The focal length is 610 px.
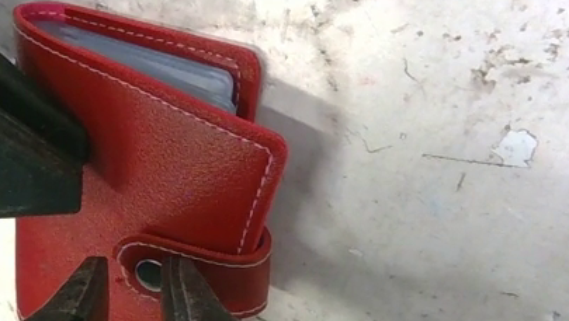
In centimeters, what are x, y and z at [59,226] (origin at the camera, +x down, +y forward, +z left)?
(1.9, 16.8, 6.5)

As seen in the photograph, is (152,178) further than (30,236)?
No

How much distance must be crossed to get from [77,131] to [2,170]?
0.024 meters

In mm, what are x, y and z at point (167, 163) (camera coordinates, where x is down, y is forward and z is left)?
(1, 142, 28)

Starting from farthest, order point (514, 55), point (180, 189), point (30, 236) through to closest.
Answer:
1. point (30, 236)
2. point (180, 189)
3. point (514, 55)

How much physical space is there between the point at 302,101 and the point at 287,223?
3.2 cm

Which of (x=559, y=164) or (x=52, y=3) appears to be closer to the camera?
(x=559, y=164)

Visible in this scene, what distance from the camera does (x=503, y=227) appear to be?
0.438 ft

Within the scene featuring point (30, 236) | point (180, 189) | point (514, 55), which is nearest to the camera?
point (514, 55)

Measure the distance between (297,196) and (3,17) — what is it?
10.2cm

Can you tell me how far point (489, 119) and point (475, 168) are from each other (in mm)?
11

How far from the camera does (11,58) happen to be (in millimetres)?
176

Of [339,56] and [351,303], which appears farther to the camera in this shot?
[351,303]

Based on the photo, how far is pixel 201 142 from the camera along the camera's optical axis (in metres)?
0.136

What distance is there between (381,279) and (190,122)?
0.059 meters

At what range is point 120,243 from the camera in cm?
15.5

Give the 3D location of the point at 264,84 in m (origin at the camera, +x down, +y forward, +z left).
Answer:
(-0.017, 0.144, 0.005)

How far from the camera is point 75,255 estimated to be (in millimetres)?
169

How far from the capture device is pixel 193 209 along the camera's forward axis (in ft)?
0.471

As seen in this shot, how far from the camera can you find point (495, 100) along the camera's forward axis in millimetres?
126

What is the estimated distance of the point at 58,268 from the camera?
0.175 metres

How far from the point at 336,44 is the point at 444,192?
0.039m

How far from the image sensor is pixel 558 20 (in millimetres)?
117
